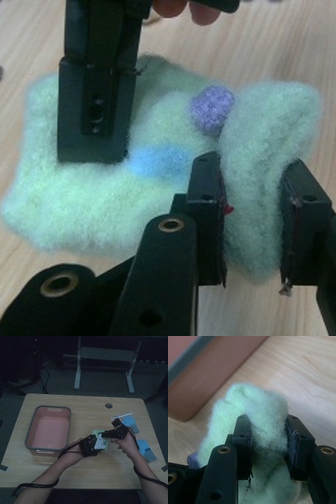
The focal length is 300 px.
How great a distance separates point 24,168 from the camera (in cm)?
10.6

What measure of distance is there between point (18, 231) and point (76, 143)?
0.033m

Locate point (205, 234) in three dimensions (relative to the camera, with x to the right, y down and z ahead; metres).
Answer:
(0.009, 0.016, 0.074)

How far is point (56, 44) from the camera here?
0.357m

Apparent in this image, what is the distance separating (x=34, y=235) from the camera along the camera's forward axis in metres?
0.101

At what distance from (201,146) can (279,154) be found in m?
0.025

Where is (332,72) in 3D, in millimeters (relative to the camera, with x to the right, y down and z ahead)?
(114, -67, 196)

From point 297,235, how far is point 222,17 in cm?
24.7

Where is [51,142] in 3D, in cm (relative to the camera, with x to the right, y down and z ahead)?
(-3.7, -0.8, 10.6)

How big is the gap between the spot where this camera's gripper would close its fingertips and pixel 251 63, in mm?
153

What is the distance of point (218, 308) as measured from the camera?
0.167m

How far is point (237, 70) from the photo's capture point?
232mm

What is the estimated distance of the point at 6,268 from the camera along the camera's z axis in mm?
248

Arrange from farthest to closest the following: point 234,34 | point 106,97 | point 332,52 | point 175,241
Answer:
1. point 234,34
2. point 332,52
3. point 106,97
4. point 175,241

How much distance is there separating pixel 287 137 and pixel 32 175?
8.1 cm

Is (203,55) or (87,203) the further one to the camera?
(203,55)

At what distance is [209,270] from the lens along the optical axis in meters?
0.076

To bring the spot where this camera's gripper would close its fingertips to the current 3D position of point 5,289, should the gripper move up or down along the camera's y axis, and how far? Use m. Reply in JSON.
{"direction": "down", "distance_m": 0.080}

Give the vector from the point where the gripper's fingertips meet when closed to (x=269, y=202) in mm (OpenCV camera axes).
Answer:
(0, 2, -30)

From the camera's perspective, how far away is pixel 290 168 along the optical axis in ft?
0.271

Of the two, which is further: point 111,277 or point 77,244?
point 77,244

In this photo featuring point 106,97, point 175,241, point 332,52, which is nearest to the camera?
point 175,241

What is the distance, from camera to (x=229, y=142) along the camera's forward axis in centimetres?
8.8

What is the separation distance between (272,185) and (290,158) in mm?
10

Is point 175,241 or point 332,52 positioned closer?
point 175,241

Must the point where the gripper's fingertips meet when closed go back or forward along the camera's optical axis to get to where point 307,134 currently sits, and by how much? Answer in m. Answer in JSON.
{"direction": "back", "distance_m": 0.025}

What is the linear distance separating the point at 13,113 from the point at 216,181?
308 mm
